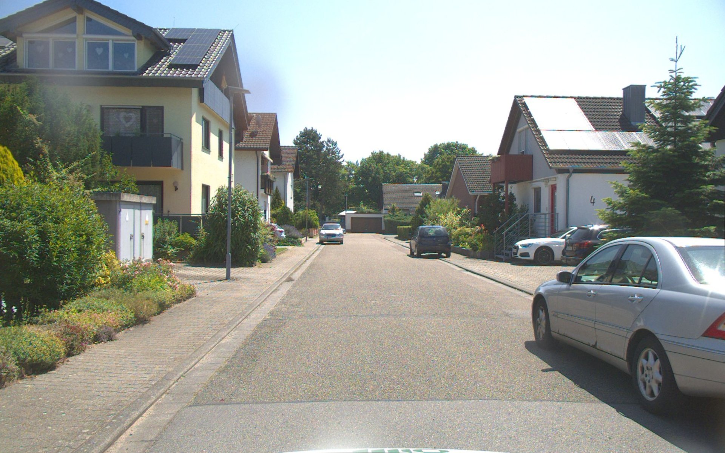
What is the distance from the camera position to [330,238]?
144 ft

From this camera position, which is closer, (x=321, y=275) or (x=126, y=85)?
(x=321, y=275)

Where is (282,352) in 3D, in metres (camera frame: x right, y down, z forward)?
(-1.02, 1.47, 7.26)

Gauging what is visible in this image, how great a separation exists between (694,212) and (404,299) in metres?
6.25

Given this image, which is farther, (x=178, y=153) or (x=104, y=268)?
(x=178, y=153)

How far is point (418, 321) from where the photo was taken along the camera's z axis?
942 cm

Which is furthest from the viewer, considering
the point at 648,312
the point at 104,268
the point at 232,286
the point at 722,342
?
the point at 232,286

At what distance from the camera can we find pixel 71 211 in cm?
915

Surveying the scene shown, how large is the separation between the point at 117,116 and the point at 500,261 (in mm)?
16207

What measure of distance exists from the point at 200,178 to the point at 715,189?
18.9 m

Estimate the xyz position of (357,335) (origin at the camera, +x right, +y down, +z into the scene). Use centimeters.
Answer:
(-15, 144, 818)

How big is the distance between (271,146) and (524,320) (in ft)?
143

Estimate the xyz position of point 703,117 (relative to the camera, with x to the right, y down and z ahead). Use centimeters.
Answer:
(708, -211, 1287)

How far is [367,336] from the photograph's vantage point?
323 inches

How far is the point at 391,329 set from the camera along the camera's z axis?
8684mm

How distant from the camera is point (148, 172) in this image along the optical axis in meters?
23.9

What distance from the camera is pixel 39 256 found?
8.42 meters

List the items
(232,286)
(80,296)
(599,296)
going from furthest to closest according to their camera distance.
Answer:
1. (232,286)
2. (80,296)
3. (599,296)

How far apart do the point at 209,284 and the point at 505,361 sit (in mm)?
9630

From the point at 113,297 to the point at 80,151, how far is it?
28.7ft

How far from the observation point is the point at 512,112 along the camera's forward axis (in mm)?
30640

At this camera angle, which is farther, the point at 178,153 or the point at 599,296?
the point at 178,153

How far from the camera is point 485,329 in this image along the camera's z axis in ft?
28.8
